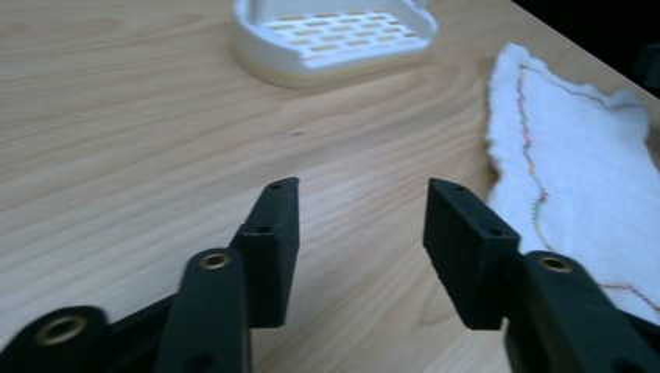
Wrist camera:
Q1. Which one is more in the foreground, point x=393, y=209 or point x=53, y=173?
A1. point x=53, y=173

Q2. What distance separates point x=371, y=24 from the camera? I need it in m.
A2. 0.262 metres

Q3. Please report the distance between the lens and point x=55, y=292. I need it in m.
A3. 0.105 metres

